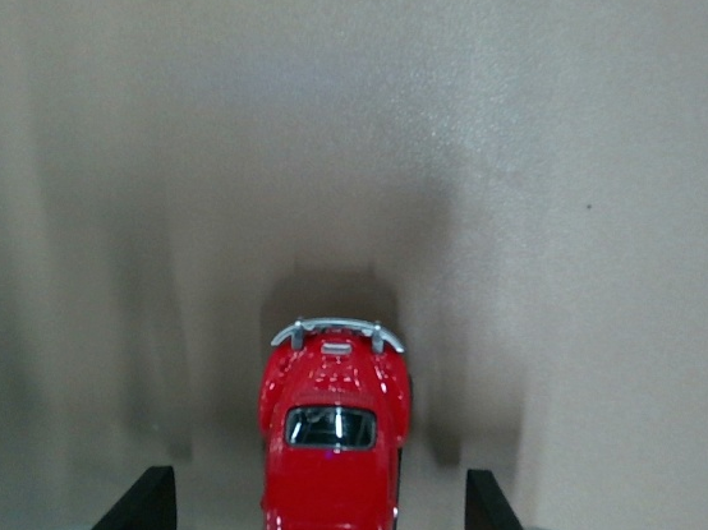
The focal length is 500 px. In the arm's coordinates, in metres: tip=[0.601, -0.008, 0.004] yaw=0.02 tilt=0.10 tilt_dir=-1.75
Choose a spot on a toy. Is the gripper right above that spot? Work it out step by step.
Toy: pixel (334, 396)
Where the gripper would land: (325, 482)
Error right in the image ≈ 0.006 m
Error up in the image ≈ 0.042 m
Image right, in the arm's axes = (cos(yaw), sin(yaw)) = (cos(0.02), sin(0.02)) = (1.000, 0.020)
Image up, in the arm's axes = (-sin(yaw), cos(yaw)) = (-0.020, 1.000)
Move = error right · image right + error up · image up = 0.006 · (1.000, 0.020) + 0.042 · (-0.020, 1.000) = (0.005, 0.042) m
Target = tip + move = (0.601, -0.008) + (0.005, 0.042) = (0.606, 0.034) m
Length of the move = √(0.005² + 0.042²) = 0.042 m
Lined up (within 0.02 m)? 0.042 ≥ 0.02, so no
